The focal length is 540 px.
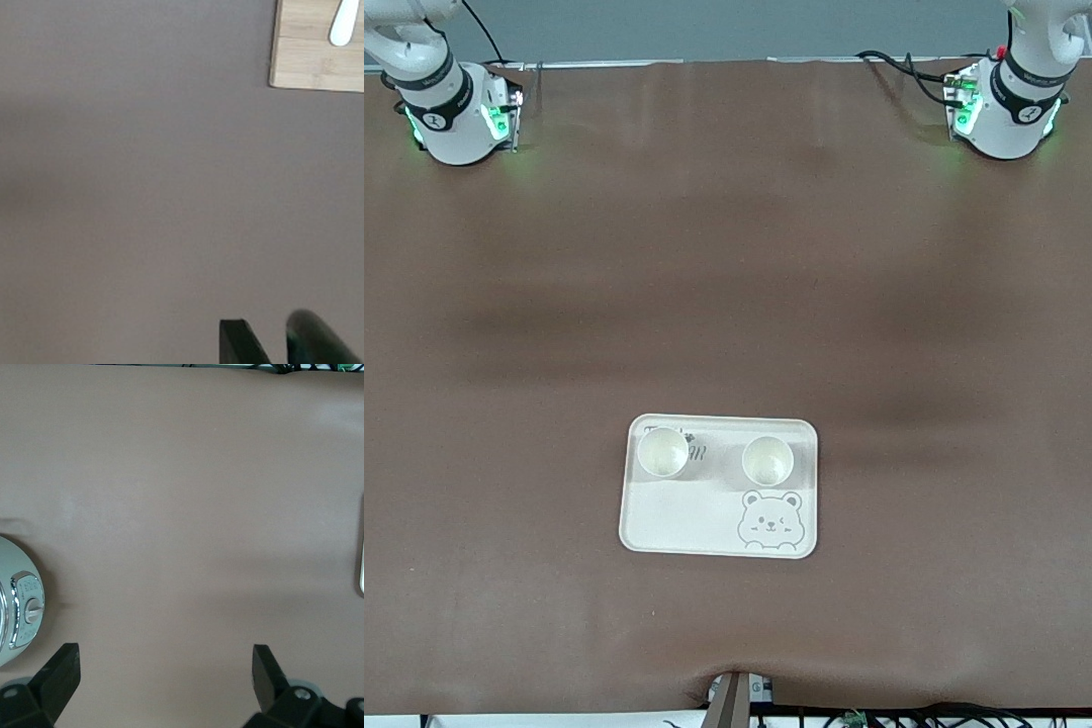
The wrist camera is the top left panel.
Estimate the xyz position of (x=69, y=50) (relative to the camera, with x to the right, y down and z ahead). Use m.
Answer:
(-0.124, -0.145, 0.570)

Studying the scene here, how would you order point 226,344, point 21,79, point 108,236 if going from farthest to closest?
point 108,236 > point 21,79 > point 226,344

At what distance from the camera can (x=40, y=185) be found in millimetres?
606

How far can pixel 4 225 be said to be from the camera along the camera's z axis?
0.612 meters

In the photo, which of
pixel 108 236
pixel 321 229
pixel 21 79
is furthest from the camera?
pixel 321 229

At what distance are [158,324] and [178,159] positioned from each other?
0.211 m

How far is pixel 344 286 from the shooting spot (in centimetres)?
70.4

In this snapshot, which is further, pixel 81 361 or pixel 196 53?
pixel 81 361

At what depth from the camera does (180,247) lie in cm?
65.5

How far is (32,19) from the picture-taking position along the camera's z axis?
55.4 centimetres

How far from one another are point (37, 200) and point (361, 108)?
388 millimetres

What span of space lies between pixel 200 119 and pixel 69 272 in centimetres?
24.0

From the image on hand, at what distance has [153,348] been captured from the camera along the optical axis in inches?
27.03

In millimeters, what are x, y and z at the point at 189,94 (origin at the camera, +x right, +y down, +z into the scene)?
(7, -99, 607)

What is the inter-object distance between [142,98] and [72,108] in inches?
3.16

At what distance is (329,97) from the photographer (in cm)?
63.4

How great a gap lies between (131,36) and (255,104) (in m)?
0.161

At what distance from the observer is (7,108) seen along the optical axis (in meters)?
0.575

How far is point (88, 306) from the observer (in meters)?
0.657

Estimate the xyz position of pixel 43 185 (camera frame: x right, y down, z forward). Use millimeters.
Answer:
(-161, 4, 606)

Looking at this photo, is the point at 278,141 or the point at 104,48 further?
the point at 278,141

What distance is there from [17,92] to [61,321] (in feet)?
0.938
